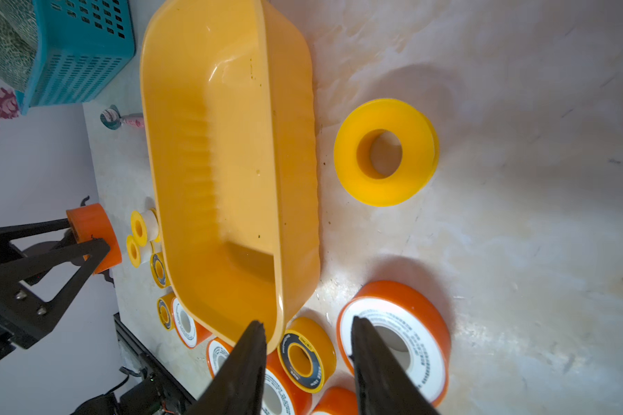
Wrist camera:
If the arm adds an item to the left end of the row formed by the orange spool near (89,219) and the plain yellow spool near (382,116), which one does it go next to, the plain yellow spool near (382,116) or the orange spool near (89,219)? the orange spool
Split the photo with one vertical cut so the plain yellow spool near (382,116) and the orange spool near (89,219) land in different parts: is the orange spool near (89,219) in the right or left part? left
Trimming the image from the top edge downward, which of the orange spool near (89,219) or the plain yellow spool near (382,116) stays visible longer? the orange spool
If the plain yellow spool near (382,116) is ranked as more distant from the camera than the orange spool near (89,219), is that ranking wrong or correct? wrong
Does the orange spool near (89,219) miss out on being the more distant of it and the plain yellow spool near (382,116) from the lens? no
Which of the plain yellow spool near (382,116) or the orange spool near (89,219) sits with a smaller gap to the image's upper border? the plain yellow spool
